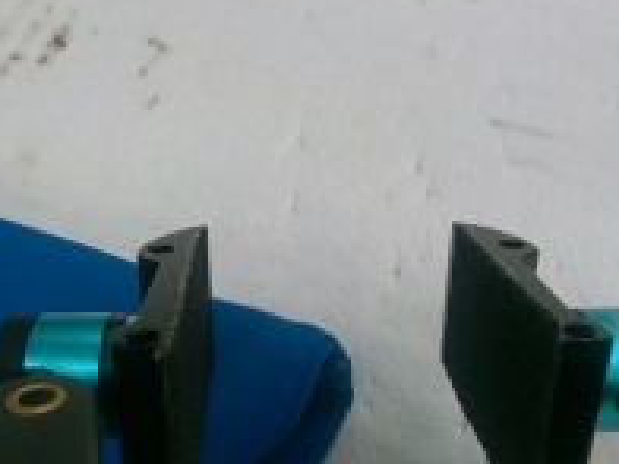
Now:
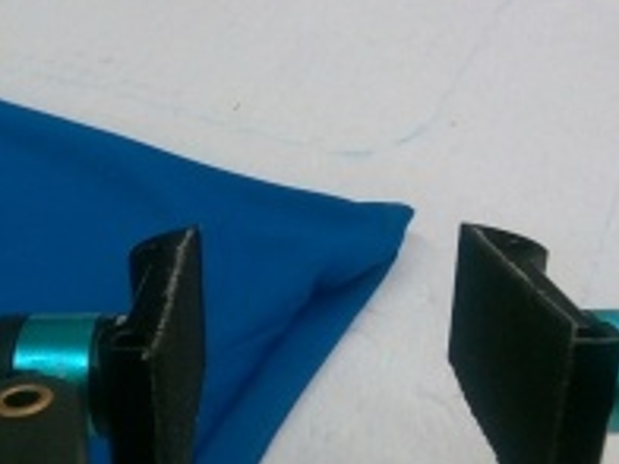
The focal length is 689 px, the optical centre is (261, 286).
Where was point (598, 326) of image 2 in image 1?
on the gripper
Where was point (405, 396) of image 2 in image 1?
out of view
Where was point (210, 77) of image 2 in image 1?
out of view
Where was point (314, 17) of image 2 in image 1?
out of view
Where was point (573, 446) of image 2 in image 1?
on the gripper
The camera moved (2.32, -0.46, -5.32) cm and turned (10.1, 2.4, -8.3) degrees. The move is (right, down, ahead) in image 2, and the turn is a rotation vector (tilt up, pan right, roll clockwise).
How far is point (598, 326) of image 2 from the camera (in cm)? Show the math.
Same point in image 1: it moves with the camera, so can't triangulate
Depth by eye ≈ 7.6 cm
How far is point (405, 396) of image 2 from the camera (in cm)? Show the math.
Same point in image 1: out of view, so can't triangulate
Depth by eye ≈ 18.5 cm
